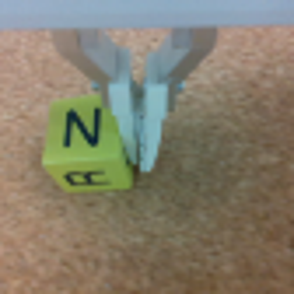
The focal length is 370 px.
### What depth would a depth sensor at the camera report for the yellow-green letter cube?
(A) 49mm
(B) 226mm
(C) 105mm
(B) 226mm

